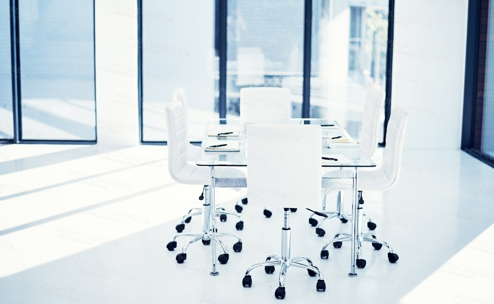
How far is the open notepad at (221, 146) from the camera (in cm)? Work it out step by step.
Edges: (204, 145), (239, 145)
Physical size parallel to the image plane ≈ 26.1 cm
Apparent size = 239 - 204 = 35 px
Focal length ≈ 540 px
Distance = focal length * physical size / apparent size = 540 * 26.1 / 35 = 402.7 cm
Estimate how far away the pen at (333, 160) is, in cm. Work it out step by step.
Edges: (321, 161), (350, 161)
Physical size parallel to the image plane ≈ 19.0 cm
Apparent size = 350 - 321 = 29 px
Distance = focal length * physical size / apparent size = 540 * 19.0 / 29 = 353.8 cm
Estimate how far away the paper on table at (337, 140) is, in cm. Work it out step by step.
Edges: (323, 138), (348, 139)
Physical size parallel to the image plane ≈ 20.8 cm
Apparent size = sqrt((348 - 323)^2 + (139 - 138)^2) = 25 px
Distance = focal length * physical size / apparent size = 540 * 20.8 / 25 = 449.3 cm
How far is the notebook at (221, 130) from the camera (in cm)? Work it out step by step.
Edges: (207, 130), (238, 130)
Physical size parallel to the image plane ≈ 27.9 cm
Apparent size = 238 - 207 = 31 px
Distance = focal length * physical size / apparent size = 540 * 27.9 / 31 = 486.0 cm
